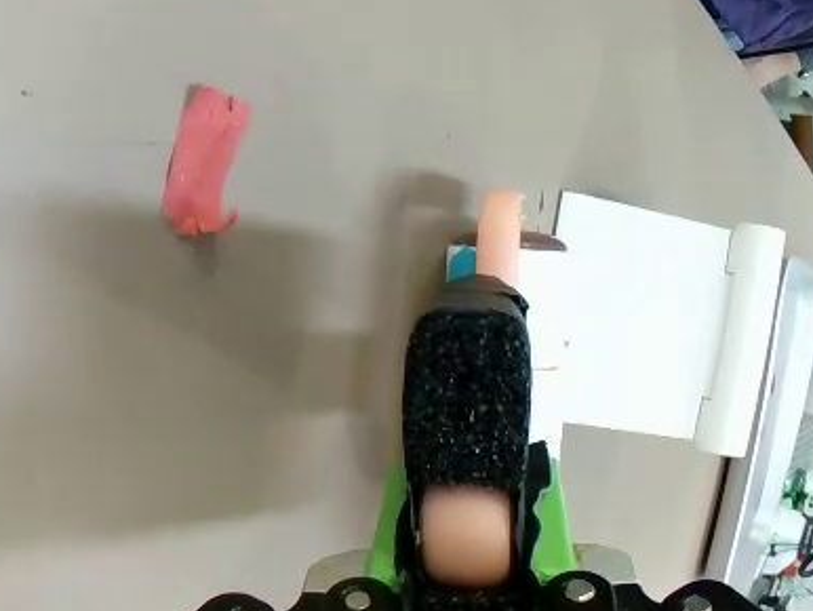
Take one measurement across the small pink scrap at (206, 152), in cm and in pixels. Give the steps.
Actual span ~ 3.9 cm
Endpoints: (196, 237), (215, 87)
Apparent span = sqrt((215 - 196)**2 + (237 - 87)**2) = 151 px
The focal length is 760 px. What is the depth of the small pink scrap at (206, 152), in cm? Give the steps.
Depth = focal length * actual span / apparent span = 760 * 3.9 / 151 = 19.6 cm
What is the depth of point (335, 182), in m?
0.227
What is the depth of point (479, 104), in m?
0.279
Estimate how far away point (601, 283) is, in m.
0.334
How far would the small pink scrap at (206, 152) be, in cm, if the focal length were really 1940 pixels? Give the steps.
Depth = focal length * actual span / apparent span = 1940 * 3.9 / 151 = 50.1 cm
